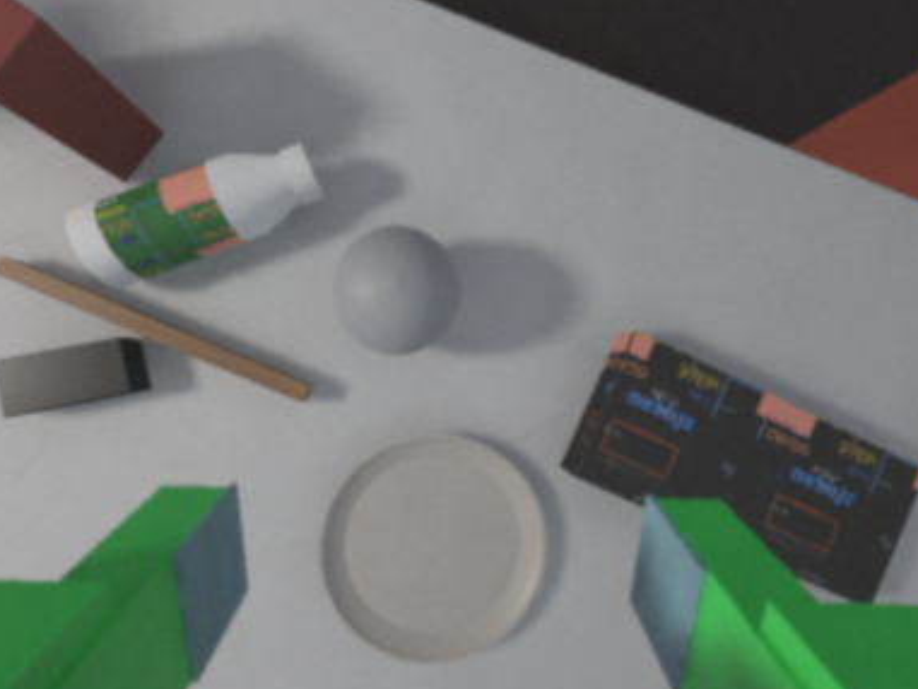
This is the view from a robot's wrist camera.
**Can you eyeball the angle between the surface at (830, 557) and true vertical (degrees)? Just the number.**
90

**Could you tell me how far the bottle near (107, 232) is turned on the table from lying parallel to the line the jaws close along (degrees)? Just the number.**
24

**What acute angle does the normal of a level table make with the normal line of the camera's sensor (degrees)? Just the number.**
6

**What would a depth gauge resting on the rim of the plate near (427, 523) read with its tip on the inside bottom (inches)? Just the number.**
0.3

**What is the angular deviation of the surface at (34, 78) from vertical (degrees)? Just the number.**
0

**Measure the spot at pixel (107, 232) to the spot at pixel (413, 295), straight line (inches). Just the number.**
6.2

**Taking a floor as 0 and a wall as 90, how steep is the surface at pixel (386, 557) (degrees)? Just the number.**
0

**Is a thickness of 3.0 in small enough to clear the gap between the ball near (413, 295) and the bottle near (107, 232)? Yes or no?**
no

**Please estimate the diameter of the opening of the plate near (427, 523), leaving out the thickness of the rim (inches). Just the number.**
5.2

